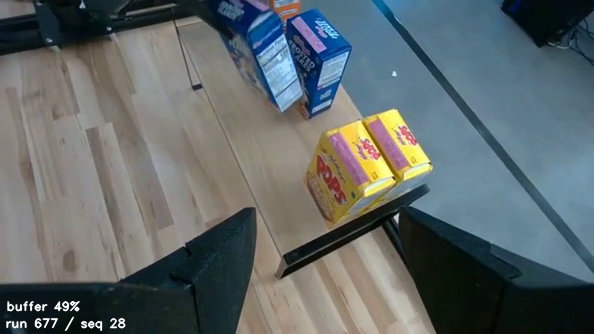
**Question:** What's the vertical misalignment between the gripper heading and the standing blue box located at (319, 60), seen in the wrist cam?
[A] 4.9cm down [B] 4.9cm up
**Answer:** [B]

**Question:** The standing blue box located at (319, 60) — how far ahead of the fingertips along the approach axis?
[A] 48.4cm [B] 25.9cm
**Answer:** [B]

